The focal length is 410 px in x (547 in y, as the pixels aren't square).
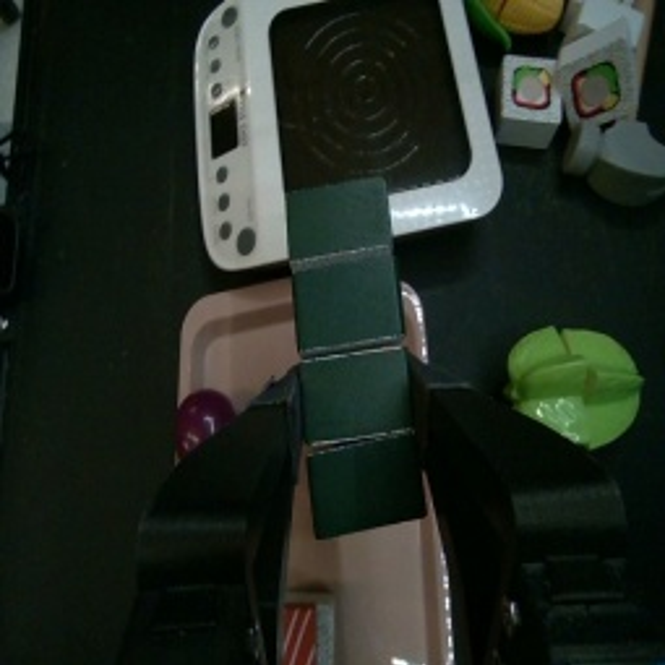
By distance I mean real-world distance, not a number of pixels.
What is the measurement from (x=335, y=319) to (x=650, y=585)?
8.34 inches

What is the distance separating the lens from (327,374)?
0.388ft

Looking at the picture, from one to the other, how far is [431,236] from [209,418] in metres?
0.15

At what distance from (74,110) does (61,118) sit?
1.0cm

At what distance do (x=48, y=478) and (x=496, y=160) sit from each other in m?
0.30

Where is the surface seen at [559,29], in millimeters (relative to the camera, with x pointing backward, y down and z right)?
(-279, -157, 157)

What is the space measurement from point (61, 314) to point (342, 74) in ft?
0.70

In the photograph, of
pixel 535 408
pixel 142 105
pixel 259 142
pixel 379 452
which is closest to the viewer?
pixel 379 452

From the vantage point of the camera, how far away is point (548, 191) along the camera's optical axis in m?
0.26

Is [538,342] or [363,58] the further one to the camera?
[363,58]

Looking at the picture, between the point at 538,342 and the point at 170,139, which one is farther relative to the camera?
the point at 170,139

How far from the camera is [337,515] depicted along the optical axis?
0.382 feet

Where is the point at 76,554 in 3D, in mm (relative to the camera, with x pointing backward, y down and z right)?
(-233, 95, -146)

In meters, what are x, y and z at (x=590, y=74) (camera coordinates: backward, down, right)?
(-0.235, -0.113, 0.150)

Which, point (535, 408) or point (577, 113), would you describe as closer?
point (535, 408)

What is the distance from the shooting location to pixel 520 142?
261 millimetres

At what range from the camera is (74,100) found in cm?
29.6

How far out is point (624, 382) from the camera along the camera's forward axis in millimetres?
202

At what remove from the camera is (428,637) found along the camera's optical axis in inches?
8.16

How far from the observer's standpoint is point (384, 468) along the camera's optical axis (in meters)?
0.12

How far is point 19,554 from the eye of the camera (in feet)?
0.77

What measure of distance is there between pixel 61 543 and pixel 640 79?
411 mm

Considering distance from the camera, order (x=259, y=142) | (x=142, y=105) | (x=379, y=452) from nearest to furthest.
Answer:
(x=379, y=452) < (x=259, y=142) < (x=142, y=105)
